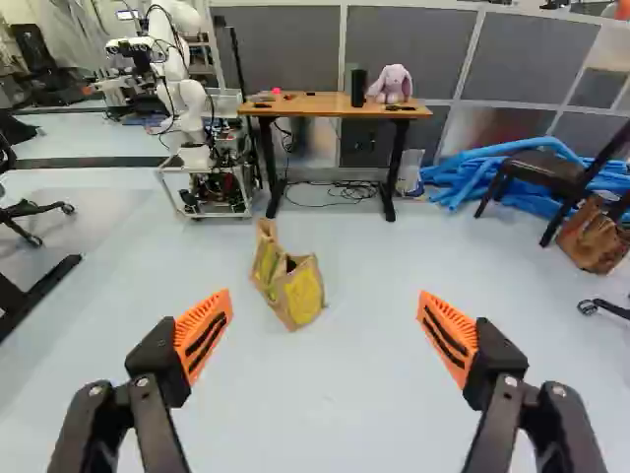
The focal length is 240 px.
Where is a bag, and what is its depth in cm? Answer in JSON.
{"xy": [300, 294], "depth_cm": 97.0}
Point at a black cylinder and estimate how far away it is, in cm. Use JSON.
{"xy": [359, 88], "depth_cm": 124.6}
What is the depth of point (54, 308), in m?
1.131
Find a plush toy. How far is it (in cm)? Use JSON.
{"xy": [392, 84], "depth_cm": 131.0}
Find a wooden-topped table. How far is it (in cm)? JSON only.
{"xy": [325, 105], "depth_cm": 133.0}
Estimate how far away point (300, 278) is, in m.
0.943
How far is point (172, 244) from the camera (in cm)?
149.2
